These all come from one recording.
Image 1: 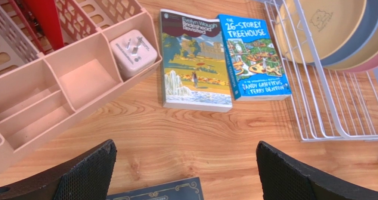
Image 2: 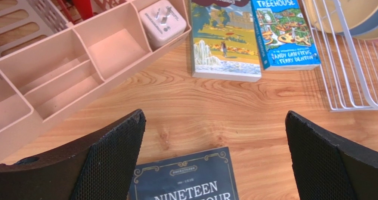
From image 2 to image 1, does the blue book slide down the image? yes
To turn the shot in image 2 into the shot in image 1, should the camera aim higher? yes
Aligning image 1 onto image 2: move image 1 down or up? up
